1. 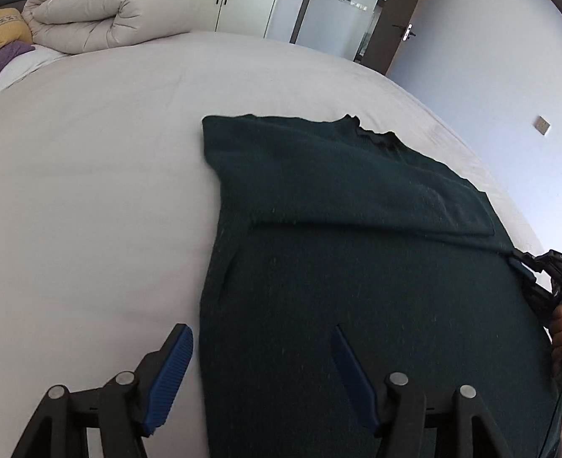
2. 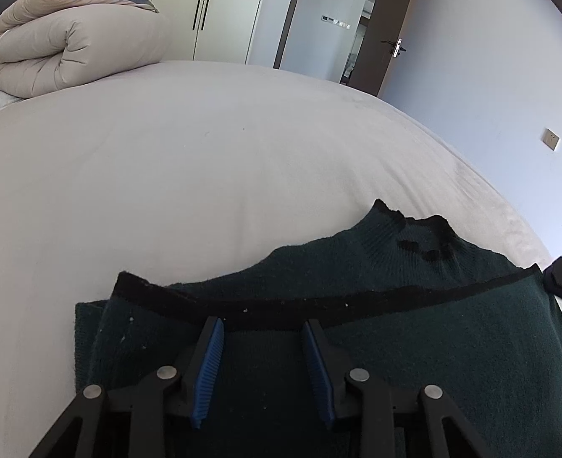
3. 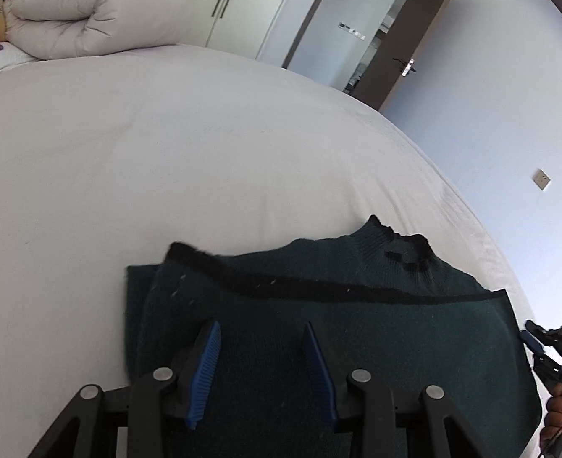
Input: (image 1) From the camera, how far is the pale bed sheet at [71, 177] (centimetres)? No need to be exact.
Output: 17 centimeters
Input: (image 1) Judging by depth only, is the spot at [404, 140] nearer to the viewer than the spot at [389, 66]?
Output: Yes
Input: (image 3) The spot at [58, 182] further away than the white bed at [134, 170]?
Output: No
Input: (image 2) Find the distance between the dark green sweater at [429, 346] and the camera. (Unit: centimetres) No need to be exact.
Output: 12 centimeters
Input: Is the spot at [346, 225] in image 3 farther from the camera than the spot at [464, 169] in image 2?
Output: No
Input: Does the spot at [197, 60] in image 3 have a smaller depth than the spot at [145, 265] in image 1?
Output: No
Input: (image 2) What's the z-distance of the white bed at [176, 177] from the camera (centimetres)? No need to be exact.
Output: 20 centimeters
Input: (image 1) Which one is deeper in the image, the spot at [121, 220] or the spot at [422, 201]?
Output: The spot at [422, 201]
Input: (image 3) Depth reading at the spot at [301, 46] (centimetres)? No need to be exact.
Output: 248 centimeters
